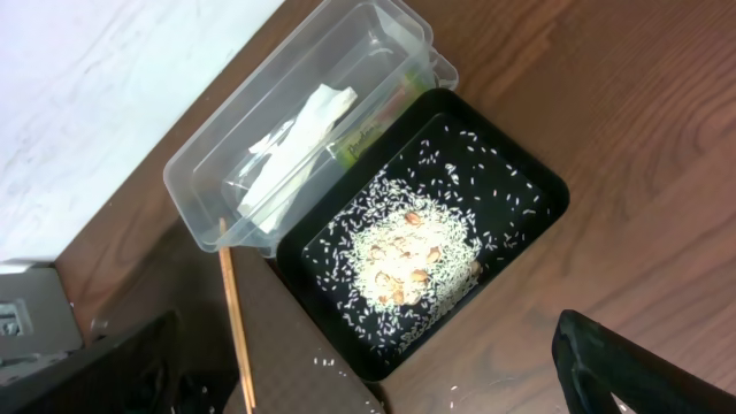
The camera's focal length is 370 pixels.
1. what sideways move puts the gripper in line with the chopstick at (228, 259)?
left: 182mm
2. Tell me the along-axis distance from the gripper's tips to the black tray at (527, 188).
about 282mm
3. What's the approach-axis offset to the chopstick at (228, 259) from the fingertips?
about 344mm
4. How far left or right should I steer the arm to line up with the black tray at (527, 188)?
right: 164mm
